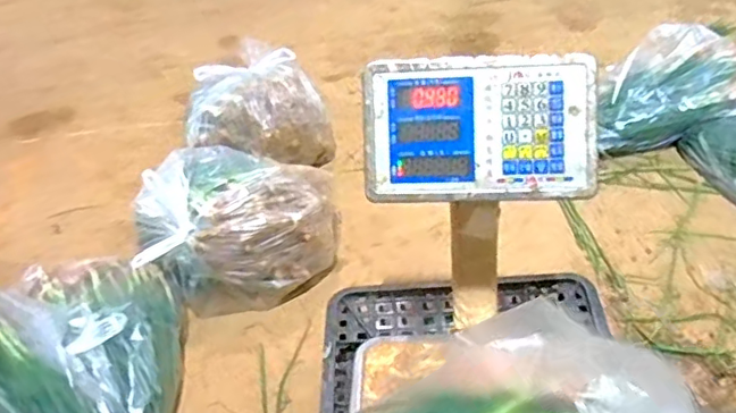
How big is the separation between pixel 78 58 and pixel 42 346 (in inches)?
46.96

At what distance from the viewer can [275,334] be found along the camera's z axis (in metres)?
1.059

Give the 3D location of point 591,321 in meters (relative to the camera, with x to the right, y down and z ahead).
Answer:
(0.310, 0.160, 0.889)

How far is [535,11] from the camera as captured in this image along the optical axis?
5.363ft

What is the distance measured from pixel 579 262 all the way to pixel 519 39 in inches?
29.07

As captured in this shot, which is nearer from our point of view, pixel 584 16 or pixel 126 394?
pixel 126 394

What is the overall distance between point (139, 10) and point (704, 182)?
163.7 centimetres

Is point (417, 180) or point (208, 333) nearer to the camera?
point (417, 180)

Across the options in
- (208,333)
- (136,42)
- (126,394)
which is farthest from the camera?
(136,42)

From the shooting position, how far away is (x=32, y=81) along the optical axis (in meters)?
1.774

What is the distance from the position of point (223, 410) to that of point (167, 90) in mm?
902

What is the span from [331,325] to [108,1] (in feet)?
5.048

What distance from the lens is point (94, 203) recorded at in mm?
1354

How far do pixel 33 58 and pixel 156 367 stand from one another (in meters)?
1.260

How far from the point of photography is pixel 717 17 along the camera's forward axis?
163.1 cm

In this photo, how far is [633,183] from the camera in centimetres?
124.1

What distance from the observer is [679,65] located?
1.252 metres

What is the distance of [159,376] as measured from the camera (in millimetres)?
966

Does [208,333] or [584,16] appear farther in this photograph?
[584,16]

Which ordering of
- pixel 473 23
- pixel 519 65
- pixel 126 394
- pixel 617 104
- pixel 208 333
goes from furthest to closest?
1. pixel 473 23
2. pixel 617 104
3. pixel 208 333
4. pixel 126 394
5. pixel 519 65

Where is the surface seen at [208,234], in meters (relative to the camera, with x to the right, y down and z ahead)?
(-0.254, 0.044, 1.017)

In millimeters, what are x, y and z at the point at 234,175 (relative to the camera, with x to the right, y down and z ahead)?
(-226, -53, 1085)

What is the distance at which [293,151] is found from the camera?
4.280 ft
